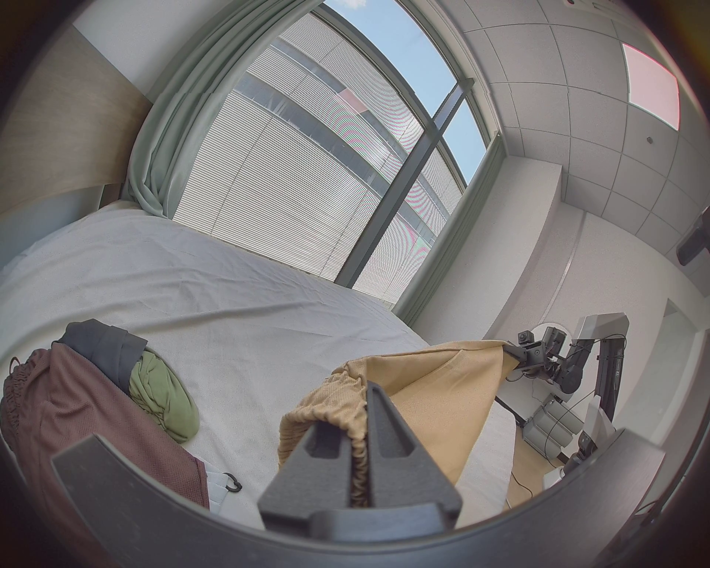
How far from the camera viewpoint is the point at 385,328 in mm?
1089

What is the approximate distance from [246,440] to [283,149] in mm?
1280

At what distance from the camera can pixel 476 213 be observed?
201.4cm

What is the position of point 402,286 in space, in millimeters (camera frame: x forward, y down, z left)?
(2037, 24, -523)

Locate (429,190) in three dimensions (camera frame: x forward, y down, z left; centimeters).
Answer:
(165.8, -89.8, -72.4)

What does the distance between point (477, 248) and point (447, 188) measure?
0.77 m

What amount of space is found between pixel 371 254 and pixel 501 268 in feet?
4.83

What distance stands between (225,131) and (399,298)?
6.511ft

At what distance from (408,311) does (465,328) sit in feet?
2.19

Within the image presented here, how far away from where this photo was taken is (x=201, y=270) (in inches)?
21.48

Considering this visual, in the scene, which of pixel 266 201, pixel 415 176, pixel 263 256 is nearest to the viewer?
pixel 266 201

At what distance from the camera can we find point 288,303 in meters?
0.71

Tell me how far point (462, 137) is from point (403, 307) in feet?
6.67

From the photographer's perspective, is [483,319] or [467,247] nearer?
[483,319]

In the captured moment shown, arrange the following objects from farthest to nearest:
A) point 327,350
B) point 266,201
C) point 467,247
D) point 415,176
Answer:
point 467,247, point 415,176, point 266,201, point 327,350

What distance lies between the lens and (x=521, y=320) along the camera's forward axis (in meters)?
1.97

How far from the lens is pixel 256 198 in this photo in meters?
1.00

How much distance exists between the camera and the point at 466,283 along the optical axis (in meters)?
2.00

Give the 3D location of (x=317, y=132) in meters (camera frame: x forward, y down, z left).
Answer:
(0.992, -0.945, 0.228)

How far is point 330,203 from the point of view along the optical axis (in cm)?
128.6

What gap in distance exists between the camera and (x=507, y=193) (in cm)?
184.6

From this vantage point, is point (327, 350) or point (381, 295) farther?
point (381, 295)

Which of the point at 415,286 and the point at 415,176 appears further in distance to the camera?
the point at 415,286
